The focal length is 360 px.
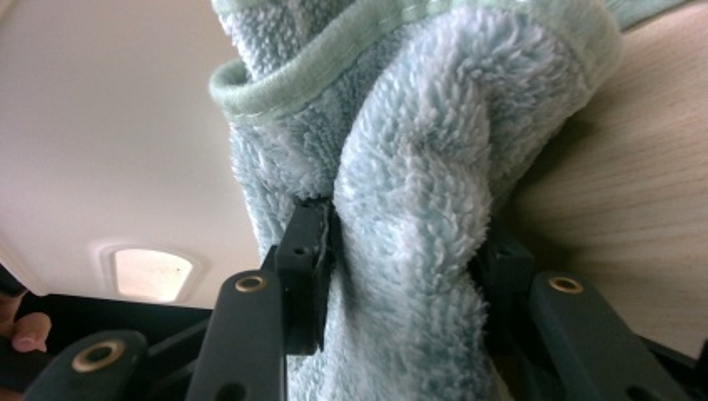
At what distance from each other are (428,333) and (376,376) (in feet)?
0.050

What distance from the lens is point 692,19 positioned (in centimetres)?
8.6

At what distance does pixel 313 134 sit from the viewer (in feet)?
0.274

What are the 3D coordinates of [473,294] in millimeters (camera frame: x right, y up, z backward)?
(23, -18, -70)

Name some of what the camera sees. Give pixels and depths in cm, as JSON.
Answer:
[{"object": "cloth", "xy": [418, 208], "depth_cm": 6.9}]

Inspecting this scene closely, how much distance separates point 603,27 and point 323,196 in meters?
0.068

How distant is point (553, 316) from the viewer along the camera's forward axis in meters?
0.060

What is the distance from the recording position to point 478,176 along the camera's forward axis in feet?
0.238

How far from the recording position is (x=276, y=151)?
0.284 feet

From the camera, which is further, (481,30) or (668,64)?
(668,64)

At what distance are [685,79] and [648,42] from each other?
0.016 meters

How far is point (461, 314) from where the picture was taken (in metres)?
0.068

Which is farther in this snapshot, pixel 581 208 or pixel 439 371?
pixel 581 208

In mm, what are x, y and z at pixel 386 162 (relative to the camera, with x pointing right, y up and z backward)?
(6, 7, -70)

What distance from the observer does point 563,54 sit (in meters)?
0.065

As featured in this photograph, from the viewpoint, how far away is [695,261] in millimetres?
74
